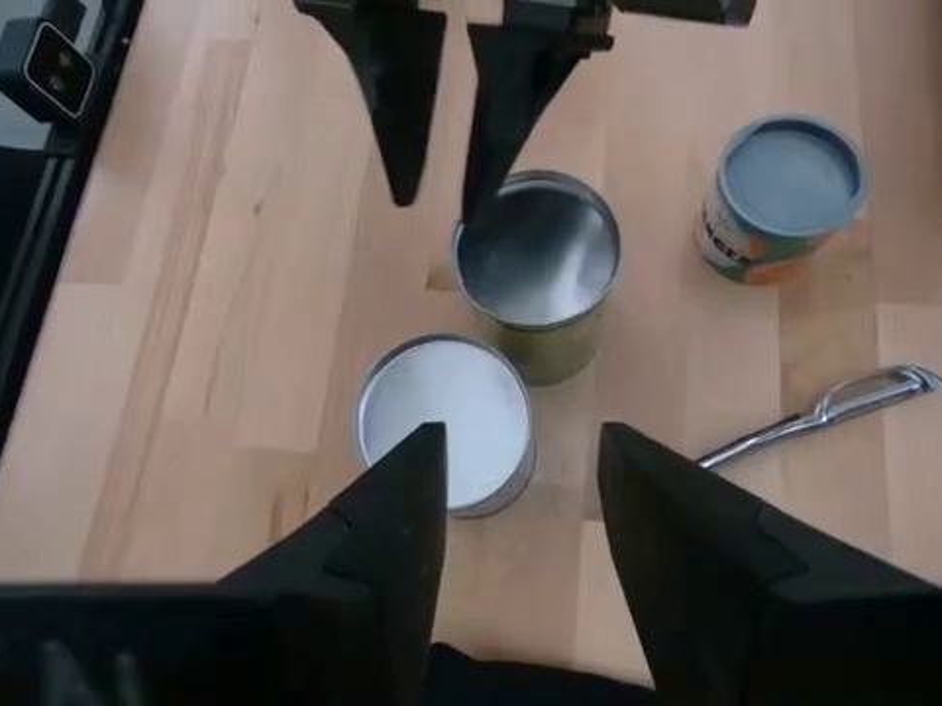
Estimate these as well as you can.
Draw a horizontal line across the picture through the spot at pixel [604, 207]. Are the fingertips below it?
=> yes
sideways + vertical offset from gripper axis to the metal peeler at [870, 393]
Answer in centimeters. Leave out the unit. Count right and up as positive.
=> (19, -7)
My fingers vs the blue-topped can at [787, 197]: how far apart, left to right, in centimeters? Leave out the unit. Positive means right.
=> 14
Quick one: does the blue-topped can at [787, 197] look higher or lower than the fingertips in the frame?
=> higher
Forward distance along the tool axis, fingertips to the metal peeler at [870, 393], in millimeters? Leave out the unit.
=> 188
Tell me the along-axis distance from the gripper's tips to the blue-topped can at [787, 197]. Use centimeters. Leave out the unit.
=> 21
